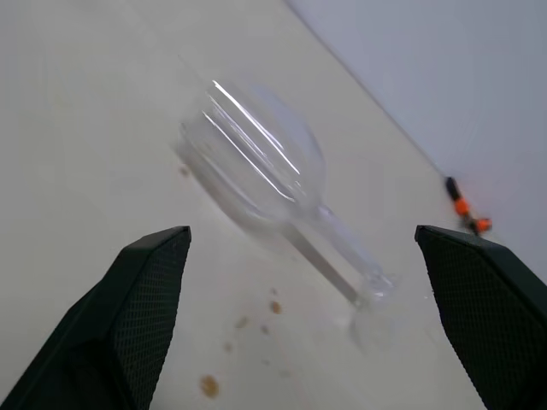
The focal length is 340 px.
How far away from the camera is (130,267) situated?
0.228ft

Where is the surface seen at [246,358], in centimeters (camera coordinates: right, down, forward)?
(-1.2, 9.0, 19.4)

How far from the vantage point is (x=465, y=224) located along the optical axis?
59.1cm

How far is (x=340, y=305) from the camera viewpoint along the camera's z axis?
0.277m

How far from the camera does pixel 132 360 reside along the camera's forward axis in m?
0.063

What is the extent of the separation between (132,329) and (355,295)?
0.842 ft

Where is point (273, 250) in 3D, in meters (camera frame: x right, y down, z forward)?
(0.005, 0.037, 0.261)

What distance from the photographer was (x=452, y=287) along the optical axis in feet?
0.273

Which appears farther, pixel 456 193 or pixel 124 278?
pixel 456 193

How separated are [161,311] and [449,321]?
71 millimetres

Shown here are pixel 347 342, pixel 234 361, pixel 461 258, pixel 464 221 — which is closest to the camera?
pixel 461 258

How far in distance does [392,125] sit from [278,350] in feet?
1.774

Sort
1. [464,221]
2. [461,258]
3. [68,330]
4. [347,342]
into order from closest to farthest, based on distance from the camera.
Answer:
[68,330]
[461,258]
[347,342]
[464,221]

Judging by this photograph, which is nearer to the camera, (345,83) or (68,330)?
(68,330)

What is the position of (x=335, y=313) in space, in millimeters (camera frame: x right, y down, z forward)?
(54, 89, 268)

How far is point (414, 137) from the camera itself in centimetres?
64.2

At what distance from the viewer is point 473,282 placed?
0.075 meters

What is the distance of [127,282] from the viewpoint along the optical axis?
66 millimetres

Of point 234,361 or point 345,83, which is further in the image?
point 345,83

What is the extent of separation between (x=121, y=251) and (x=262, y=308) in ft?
0.530

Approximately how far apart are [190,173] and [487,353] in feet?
0.690

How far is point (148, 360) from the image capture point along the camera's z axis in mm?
70

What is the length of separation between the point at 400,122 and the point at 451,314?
2.038 ft
